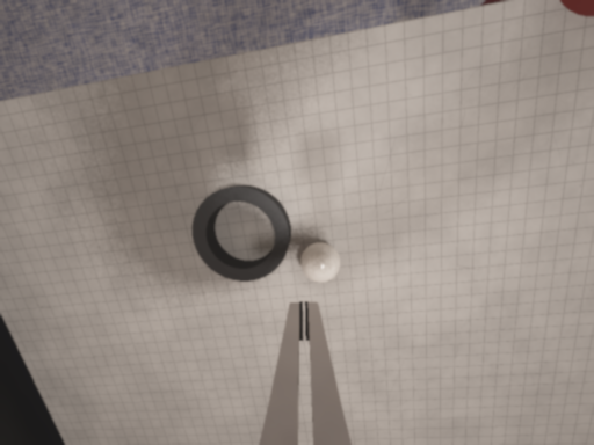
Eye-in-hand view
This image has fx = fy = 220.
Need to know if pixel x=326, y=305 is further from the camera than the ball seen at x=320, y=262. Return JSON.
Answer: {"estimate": true}
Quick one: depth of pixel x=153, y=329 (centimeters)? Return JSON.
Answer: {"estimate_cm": 30}
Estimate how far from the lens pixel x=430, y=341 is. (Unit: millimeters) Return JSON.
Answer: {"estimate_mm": 280}
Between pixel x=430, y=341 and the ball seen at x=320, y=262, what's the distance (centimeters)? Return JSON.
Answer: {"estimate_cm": 19}
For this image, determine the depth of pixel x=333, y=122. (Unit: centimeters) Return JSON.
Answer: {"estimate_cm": 23}
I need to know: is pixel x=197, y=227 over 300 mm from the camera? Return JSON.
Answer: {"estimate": false}
